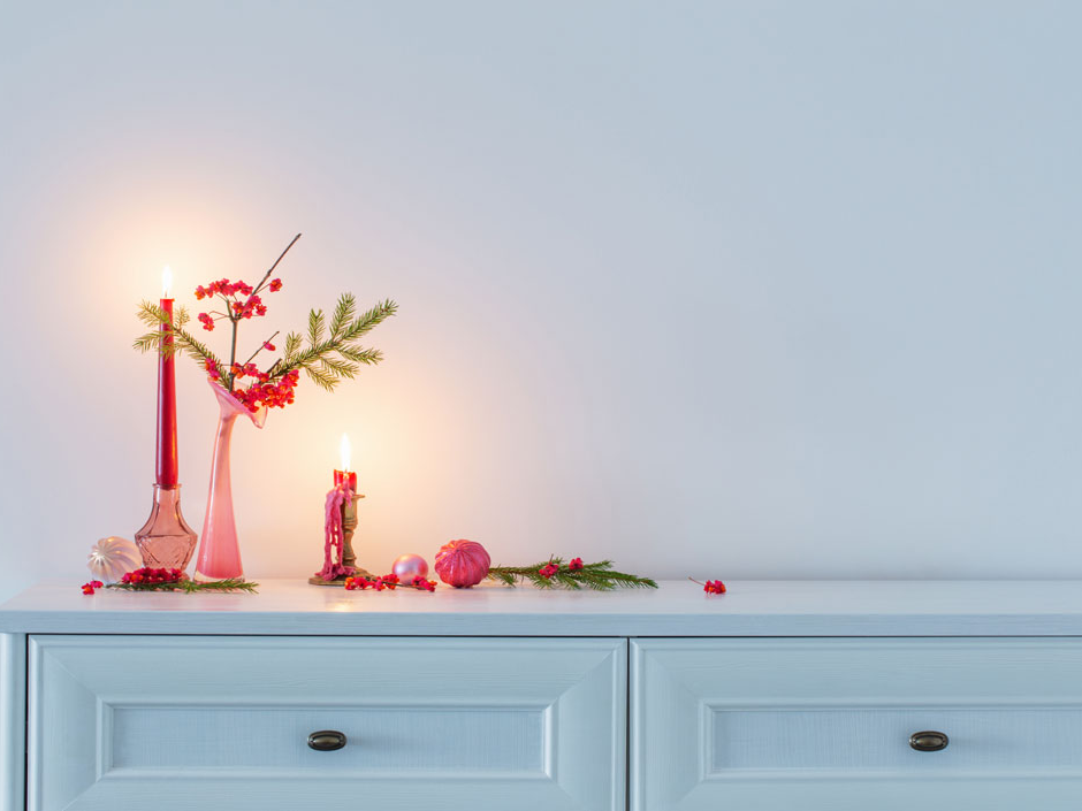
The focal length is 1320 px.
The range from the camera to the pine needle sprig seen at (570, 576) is 1.54 metres.
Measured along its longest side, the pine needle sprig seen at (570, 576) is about 0.20 metres.
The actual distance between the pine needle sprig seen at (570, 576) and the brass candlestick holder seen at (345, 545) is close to 0.27 metres.
